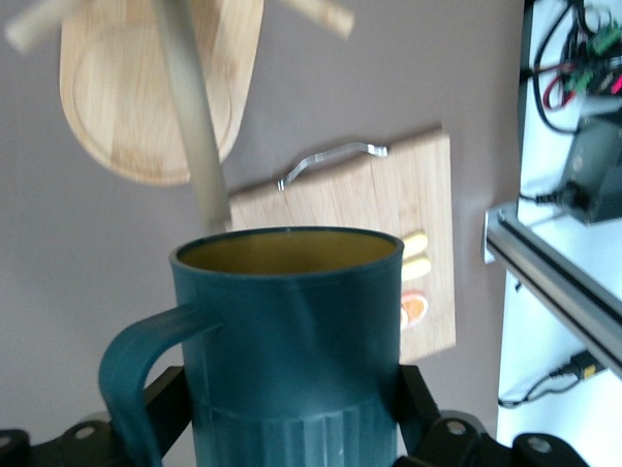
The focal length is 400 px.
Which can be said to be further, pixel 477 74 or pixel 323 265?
pixel 477 74

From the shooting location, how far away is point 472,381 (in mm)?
676

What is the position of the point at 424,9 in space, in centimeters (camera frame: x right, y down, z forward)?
(9.7, -19.2, 34.2)

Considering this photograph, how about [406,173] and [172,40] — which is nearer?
[172,40]

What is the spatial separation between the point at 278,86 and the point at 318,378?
0.294m

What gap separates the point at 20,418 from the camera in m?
0.485

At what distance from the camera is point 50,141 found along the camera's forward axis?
332mm

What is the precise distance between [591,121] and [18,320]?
0.652 metres

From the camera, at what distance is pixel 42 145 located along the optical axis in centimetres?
33.3

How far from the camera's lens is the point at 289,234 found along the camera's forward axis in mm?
170

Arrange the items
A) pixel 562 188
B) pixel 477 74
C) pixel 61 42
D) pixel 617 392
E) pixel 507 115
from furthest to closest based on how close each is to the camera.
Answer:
pixel 617 392 → pixel 562 188 → pixel 507 115 → pixel 477 74 → pixel 61 42

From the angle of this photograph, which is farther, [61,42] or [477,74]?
[477,74]

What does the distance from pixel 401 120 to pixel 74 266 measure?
0.352 metres

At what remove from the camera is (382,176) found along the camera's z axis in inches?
15.82

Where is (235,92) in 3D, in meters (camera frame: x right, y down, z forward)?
(-0.063, -0.117, 0.335)

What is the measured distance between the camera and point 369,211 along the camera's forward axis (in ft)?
1.381

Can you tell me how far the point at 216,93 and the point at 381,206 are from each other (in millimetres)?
196

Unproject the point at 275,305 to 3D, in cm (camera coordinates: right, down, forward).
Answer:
(-0.9, 1.9, 10.4)

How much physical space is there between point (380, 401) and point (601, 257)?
62.5 cm

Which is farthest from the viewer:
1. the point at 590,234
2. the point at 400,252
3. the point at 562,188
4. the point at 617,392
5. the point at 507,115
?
the point at 617,392

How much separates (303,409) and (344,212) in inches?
12.34

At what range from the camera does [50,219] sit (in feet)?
1.201

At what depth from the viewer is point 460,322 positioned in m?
0.582
